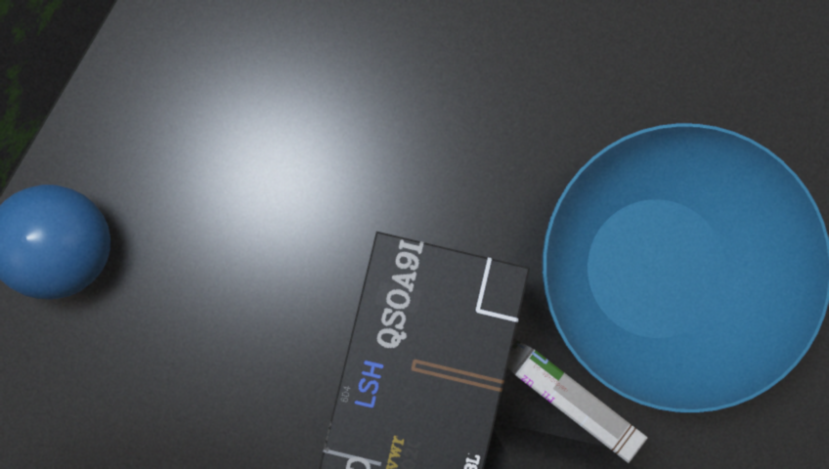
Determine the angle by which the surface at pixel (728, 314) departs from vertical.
Roughly 48°
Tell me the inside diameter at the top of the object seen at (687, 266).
Roughly 11.7 cm
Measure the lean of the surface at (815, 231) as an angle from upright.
Roughly 6°
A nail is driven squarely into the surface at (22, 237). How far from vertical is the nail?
Roughly 3°
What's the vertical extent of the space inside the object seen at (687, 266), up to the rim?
Roughly 4.6 cm
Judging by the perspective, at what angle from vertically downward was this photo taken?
Roughly 3°
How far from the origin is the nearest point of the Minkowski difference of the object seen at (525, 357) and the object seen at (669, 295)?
Roughly 0.7 cm
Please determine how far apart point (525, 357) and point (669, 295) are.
Roughly 9.9 cm
